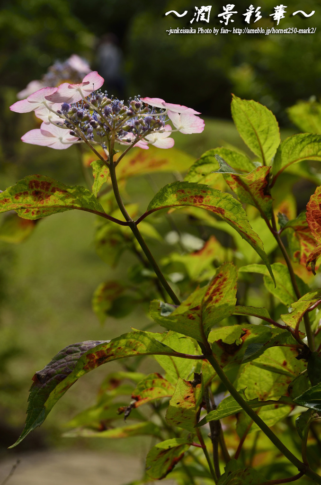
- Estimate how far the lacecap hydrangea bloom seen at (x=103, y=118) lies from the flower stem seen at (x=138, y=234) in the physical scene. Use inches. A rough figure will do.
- 3 inches
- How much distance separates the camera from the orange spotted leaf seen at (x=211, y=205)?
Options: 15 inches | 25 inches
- 15 inches
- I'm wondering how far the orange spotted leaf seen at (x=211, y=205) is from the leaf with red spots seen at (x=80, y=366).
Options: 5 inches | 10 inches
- 5 inches
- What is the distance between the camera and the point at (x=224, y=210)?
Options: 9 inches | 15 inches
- 15 inches
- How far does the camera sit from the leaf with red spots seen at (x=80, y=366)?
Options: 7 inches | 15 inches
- 15 inches
